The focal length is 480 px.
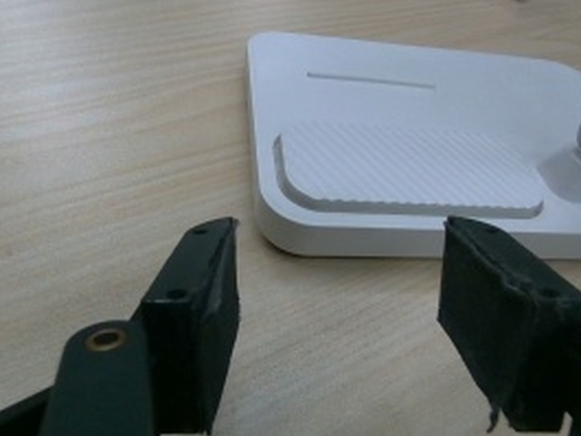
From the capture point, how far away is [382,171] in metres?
0.155

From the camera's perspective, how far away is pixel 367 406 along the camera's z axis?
121 millimetres

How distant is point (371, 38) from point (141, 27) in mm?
118

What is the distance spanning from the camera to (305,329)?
13.4 centimetres

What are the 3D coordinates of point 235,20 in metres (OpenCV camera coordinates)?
(-0.028, -0.102, 0.245)

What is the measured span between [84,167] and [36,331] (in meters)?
0.061

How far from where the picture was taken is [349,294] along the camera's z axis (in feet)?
0.471

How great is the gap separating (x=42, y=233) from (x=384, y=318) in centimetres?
10.4

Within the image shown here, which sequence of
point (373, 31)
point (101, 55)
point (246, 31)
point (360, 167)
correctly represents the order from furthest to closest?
1. point (373, 31)
2. point (246, 31)
3. point (101, 55)
4. point (360, 167)

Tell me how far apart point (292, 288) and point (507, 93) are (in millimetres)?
140

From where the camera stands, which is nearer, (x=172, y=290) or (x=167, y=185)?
(x=172, y=290)

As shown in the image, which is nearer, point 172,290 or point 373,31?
point 172,290

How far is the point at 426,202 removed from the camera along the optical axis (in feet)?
0.483

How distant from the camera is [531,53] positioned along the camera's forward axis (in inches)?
10.81

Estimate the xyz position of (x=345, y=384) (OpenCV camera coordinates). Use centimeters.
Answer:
(1.4, 4.4, 12.4)

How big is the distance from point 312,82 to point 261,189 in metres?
0.065

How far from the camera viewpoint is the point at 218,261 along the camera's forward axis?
0.269 ft

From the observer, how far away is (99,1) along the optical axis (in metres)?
0.239

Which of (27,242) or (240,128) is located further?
(240,128)

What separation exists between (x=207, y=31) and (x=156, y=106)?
0.066 meters

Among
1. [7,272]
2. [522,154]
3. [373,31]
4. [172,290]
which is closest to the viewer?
[172,290]

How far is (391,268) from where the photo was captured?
6.00 inches

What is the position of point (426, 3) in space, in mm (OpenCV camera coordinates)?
(86, -136, 299)
